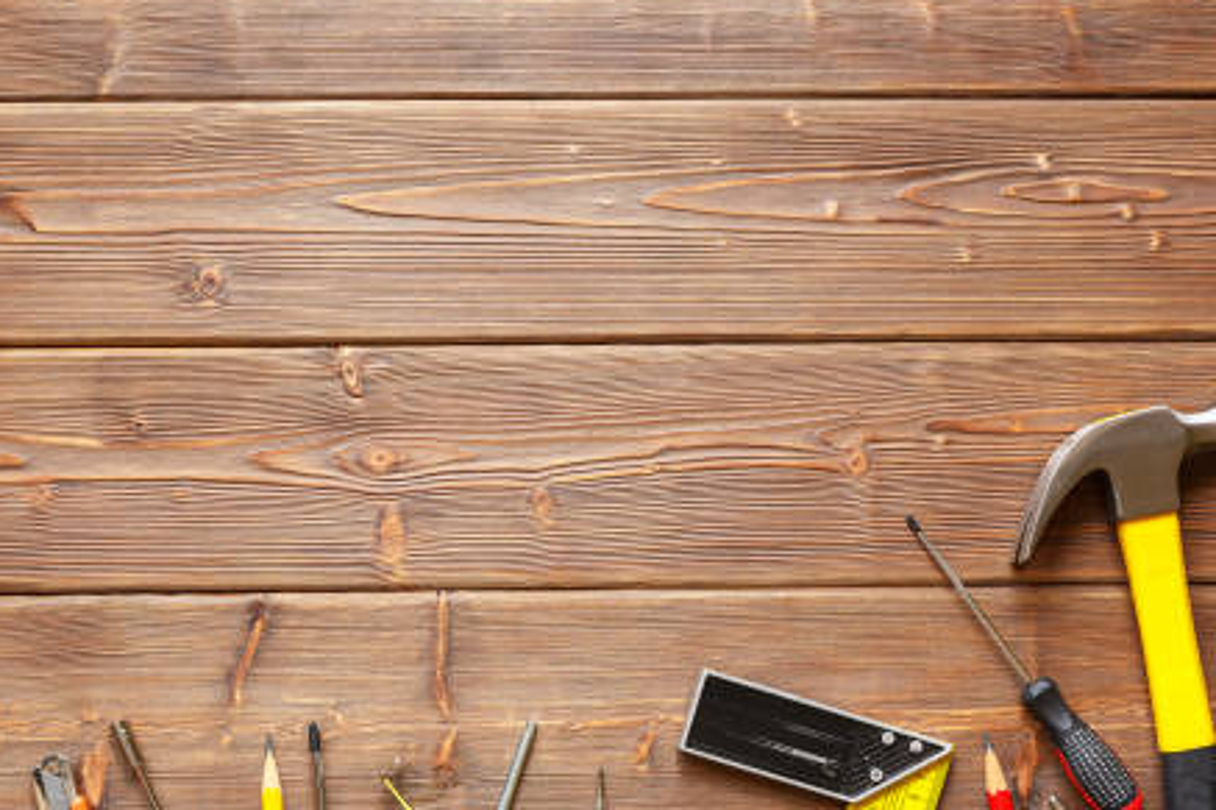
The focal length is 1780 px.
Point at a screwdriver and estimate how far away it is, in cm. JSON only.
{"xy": [1056, 716], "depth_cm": 81.7}
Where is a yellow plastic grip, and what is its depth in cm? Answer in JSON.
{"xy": [1167, 633], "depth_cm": 82.2}
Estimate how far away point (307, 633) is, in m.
0.833
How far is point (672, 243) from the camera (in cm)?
85.0
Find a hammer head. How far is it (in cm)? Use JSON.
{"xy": [1139, 460], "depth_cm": 82.1}
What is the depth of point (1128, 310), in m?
0.851
